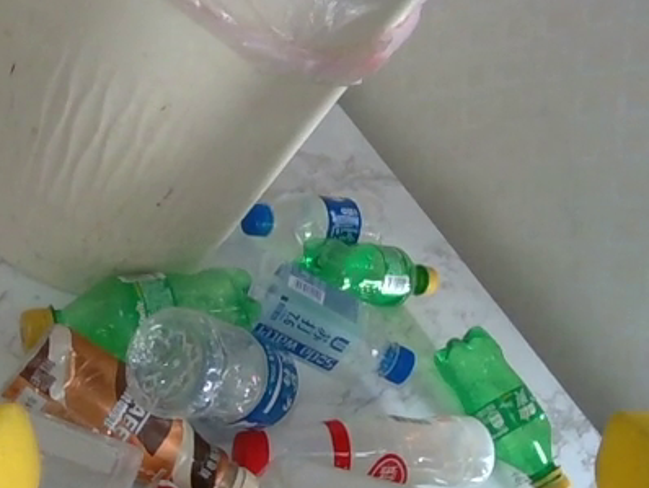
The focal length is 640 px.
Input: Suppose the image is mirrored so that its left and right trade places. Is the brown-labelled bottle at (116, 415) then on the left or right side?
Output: right
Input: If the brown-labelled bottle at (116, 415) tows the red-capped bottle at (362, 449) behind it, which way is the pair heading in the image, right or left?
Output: left
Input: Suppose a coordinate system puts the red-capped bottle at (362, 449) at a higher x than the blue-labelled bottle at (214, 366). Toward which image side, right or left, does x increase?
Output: right
